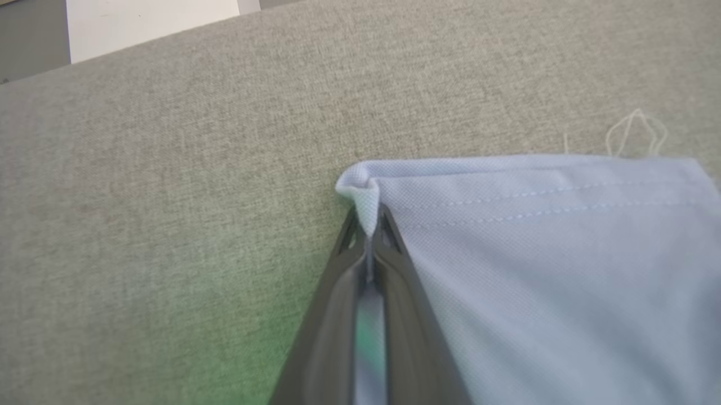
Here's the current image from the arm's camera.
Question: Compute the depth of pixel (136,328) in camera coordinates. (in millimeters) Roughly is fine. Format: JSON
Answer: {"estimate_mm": 84}

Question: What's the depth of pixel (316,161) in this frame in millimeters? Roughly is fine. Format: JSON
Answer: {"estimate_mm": 99}

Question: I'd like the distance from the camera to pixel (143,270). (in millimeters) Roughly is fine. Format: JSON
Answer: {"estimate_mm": 89}

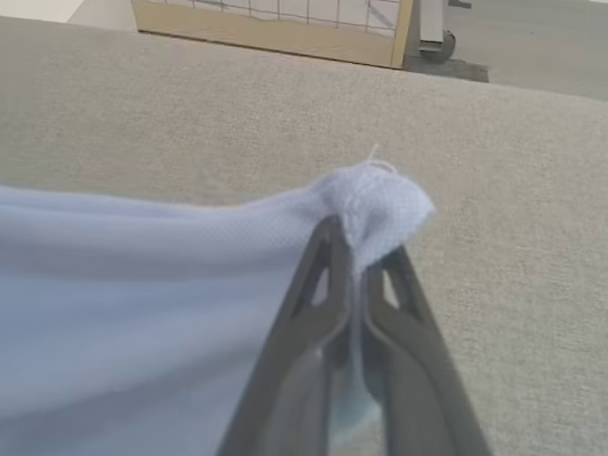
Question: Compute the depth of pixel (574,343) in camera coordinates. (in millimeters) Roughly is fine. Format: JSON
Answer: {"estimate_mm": 276}

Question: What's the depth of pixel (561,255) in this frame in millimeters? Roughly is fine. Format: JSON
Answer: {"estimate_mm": 308}

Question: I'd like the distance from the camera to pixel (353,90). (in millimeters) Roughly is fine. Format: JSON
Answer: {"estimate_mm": 394}

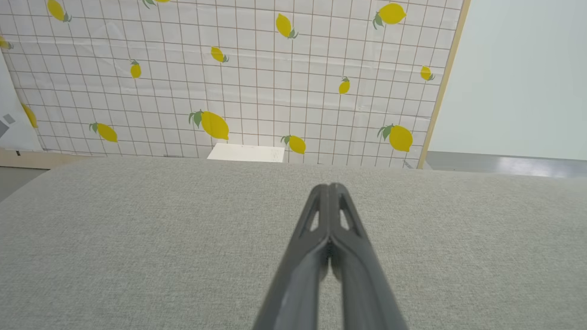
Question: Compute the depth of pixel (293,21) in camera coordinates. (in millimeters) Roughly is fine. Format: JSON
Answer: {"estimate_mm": 769}

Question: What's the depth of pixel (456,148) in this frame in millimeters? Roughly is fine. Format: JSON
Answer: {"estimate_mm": 1098}

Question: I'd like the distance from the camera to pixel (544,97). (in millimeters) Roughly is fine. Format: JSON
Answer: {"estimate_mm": 979}

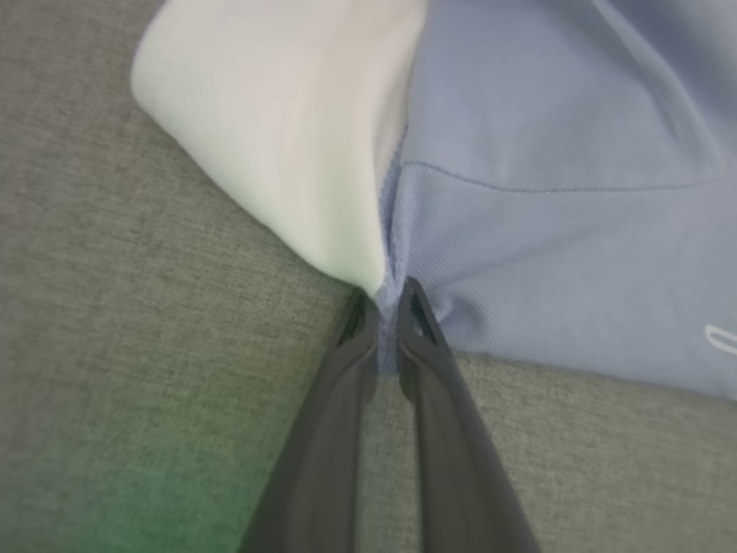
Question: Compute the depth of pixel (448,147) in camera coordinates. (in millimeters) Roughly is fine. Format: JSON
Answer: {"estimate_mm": 102}

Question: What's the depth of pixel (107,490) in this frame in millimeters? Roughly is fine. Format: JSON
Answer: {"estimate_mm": 80}

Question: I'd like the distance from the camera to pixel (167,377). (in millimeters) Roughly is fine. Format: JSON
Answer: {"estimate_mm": 85}

